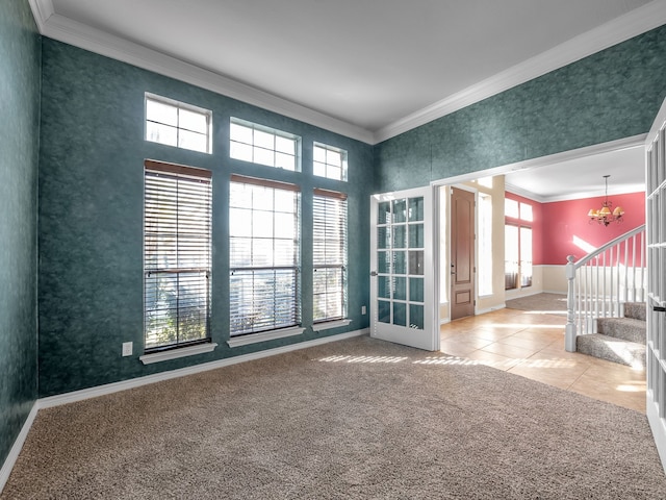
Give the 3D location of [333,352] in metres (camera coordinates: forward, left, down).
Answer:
(3.87, -0.01, 1.25)

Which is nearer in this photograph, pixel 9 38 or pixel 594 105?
pixel 9 38

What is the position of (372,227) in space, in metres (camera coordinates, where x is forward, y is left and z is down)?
(4.62, -0.57, -0.32)

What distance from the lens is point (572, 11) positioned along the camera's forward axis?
94.3 inches

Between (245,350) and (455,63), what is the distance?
3657 millimetres

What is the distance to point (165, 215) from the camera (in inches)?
120

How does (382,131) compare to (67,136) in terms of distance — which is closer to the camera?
(67,136)

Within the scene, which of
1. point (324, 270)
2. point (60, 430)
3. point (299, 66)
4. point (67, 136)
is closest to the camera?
point (60, 430)

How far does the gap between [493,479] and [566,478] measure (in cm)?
39

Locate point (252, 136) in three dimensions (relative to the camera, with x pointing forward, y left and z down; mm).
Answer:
(3727, 944, -1321)

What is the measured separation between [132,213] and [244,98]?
5.63 ft

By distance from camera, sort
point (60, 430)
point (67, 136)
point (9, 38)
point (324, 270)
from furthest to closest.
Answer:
point (324, 270), point (67, 136), point (60, 430), point (9, 38)

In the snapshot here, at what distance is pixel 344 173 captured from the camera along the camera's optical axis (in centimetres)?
463

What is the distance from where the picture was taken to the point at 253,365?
3.44 metres

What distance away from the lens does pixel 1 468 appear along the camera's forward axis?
168 cm

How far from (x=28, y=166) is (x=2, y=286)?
99cm

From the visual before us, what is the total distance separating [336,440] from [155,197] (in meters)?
2.61

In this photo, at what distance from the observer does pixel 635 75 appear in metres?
2.45

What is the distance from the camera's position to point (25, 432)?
2.09 metres

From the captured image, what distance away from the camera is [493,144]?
11.0 feet

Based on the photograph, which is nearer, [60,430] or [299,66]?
[60,430]

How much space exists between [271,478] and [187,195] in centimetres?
257

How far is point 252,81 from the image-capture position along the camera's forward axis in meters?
3.43
